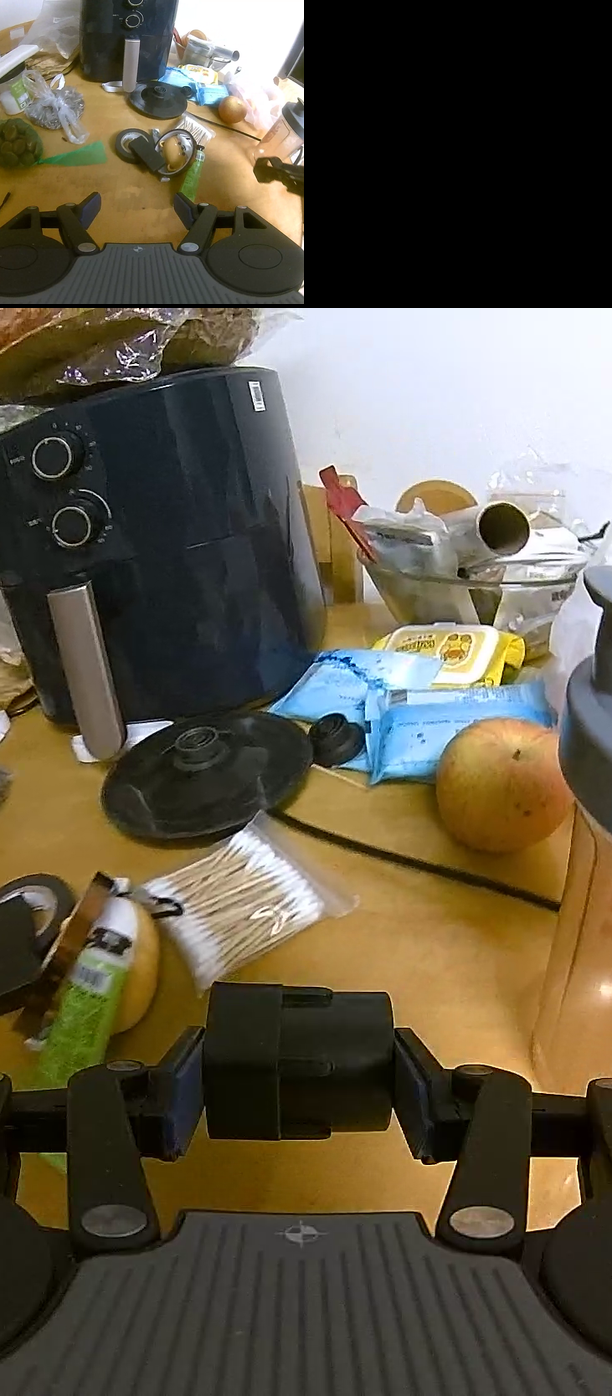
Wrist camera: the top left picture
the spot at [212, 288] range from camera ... 3.9 centimetres
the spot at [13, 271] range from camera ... 3.5 centimetres
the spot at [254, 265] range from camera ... 4.5 centimetres
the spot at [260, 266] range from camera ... 4.4 centimetres
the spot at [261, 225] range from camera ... 7.0 centimetres
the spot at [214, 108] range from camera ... 35.5 centimetres
